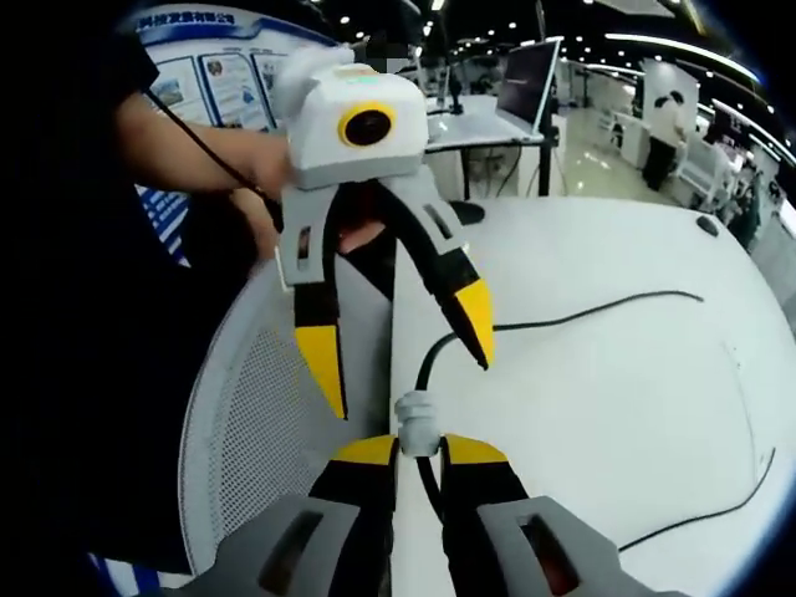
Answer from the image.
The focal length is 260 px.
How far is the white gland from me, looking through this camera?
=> 11.3 cm
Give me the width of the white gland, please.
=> 1.7 cm
